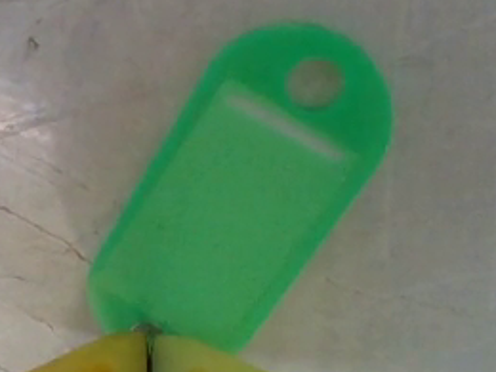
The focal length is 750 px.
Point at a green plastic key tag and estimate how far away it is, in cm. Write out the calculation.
Position in the image: (275, 140)
Opposite edges: (163, 146), (322, 241)
Span in the image = √((322 - 163)² + (241 - 146)²) = 185 px
True span ≈ 2.2 cm
Depth = focal length · true span / span in the image = 750 · 2.2 / 185 = 8.9 cm
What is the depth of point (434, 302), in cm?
9.2
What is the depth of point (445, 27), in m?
0.079
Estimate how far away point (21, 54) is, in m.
0.087
